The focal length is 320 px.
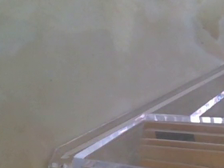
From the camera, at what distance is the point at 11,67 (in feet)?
0.27

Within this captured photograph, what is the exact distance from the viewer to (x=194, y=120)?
9.8cm

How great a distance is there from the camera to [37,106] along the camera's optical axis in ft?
0.29

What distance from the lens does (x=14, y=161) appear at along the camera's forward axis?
0.279ft

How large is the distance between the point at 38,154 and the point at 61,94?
18 mm

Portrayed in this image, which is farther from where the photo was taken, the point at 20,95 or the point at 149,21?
the point at 149,21

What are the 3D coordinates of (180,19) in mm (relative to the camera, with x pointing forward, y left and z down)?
(111, -24, -22)

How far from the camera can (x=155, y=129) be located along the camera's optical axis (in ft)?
0.32

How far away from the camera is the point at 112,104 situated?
100mm

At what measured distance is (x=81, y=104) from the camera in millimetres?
94

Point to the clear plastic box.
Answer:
[165, 117]

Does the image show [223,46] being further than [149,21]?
Yes

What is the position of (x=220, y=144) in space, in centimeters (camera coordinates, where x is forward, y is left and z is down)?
(7.8, -2.8, 1.6)

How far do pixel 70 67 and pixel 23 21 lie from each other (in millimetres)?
17

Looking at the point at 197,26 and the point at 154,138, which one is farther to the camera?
the point at 197,26

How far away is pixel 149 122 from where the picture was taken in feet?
0.33

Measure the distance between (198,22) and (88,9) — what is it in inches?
1.79

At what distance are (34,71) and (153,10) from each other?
0.04m
